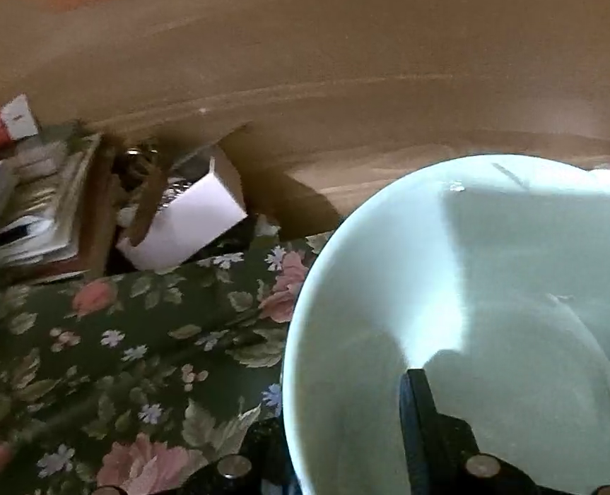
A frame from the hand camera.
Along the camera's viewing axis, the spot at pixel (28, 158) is 216 mm out.
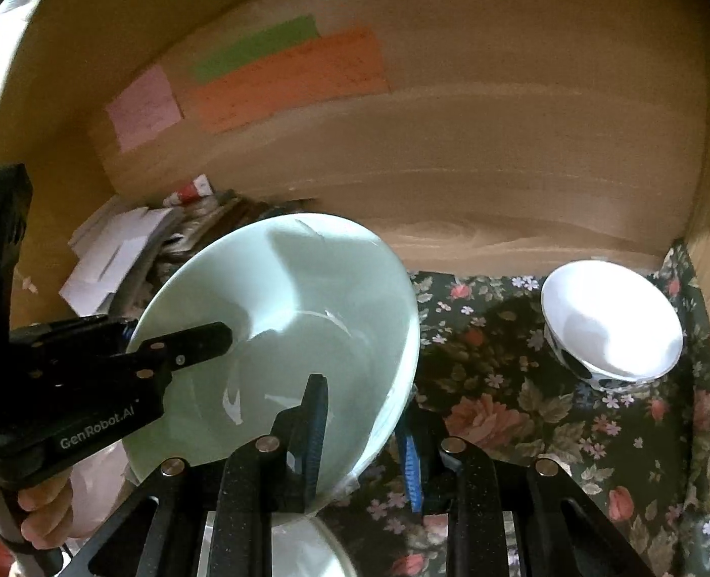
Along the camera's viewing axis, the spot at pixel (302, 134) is 282 mm out.
